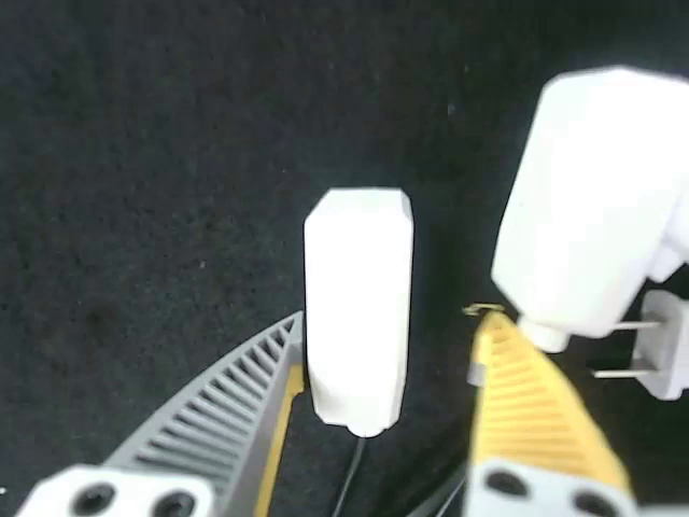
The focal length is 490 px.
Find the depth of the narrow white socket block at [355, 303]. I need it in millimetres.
From the lens, the narrow white socket block at [355, 303] is about 99 mm away.
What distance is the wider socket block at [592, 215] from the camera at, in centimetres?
In camera coordinates, the wider socket block at [592, 215] has a depth of 9.3 cm.
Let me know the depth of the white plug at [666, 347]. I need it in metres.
The distance from the camera to the white plug at [666, 347] is 0.116 m.
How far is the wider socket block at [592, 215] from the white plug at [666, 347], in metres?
The straight-line distance between the wider socket block at [592, 215] and the white plug at [666, 347] is 0.048 m.
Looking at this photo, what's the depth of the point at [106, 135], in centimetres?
From the viewpoint of this photo, the point at [106, 135] is 12.1 cm away.
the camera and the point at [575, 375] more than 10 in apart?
No.
